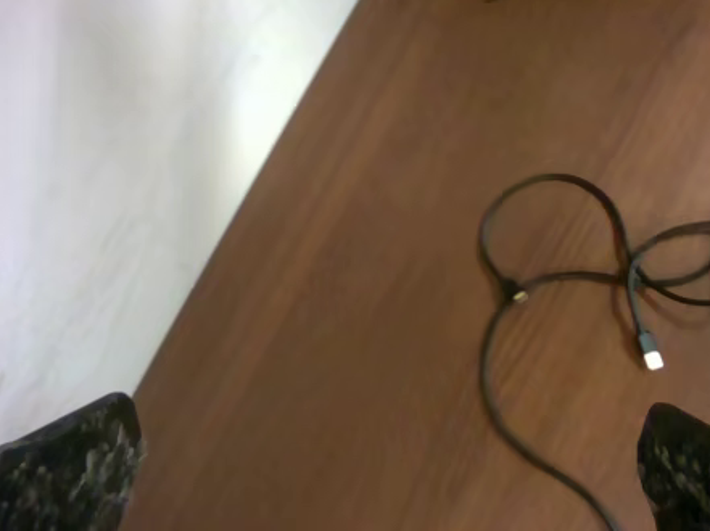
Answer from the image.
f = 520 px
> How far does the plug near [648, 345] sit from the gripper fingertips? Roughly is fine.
0.44 m
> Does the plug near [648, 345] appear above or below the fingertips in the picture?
above
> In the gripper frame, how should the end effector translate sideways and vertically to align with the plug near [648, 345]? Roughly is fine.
0.22 m to the right, 0.22 m down
